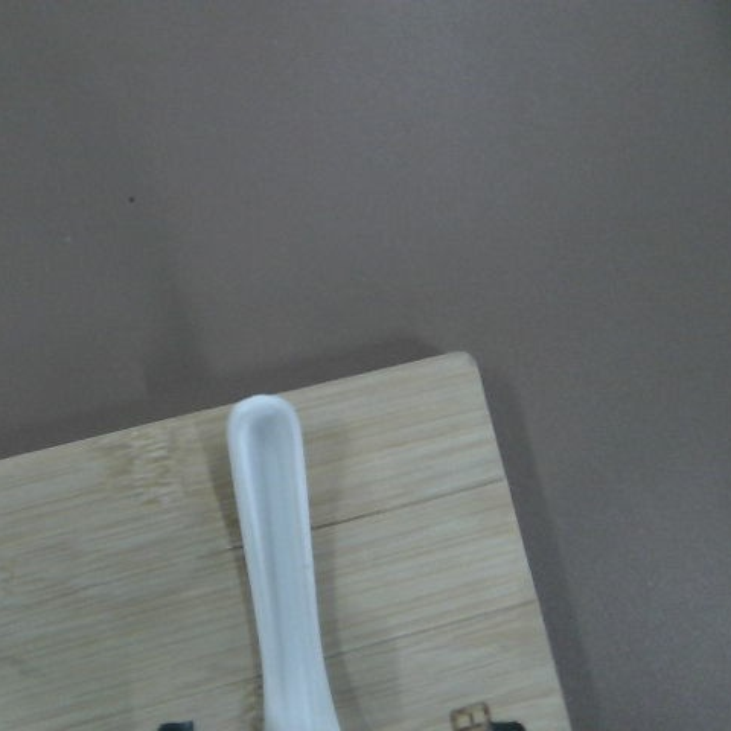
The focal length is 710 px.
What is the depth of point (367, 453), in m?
0.174
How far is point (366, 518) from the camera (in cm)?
17.3
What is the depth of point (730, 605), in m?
0.196
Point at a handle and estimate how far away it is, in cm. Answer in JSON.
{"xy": [280, 564], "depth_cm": 16.5}
